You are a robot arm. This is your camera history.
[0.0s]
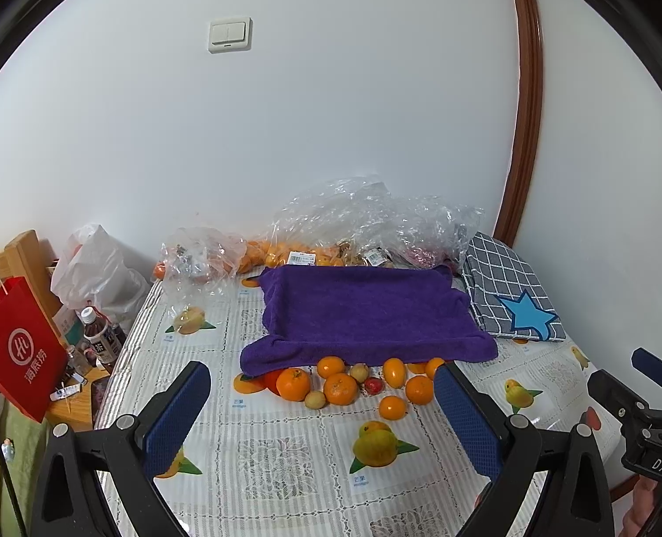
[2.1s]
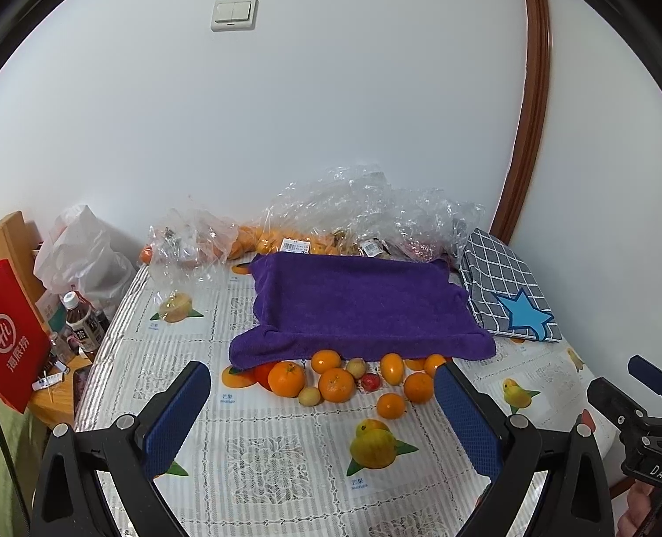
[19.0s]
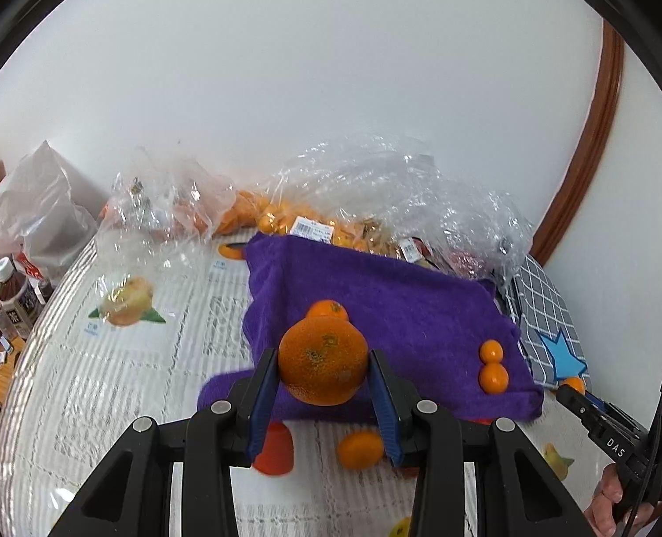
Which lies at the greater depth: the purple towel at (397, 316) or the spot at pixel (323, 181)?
That's the spot at pixel (323, 181).
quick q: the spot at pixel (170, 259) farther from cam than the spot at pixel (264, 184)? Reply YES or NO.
NO.
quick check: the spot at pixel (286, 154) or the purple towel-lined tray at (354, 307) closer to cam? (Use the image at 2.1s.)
The nearer one is the purple towel-lined tray at (354, 307).
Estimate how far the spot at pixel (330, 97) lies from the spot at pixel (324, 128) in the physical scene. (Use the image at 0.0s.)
Approximately 75 mm.
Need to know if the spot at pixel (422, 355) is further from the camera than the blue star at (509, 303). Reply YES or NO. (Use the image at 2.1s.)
NO.
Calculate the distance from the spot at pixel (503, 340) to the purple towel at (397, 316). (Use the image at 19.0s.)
I'd say 168 mm.
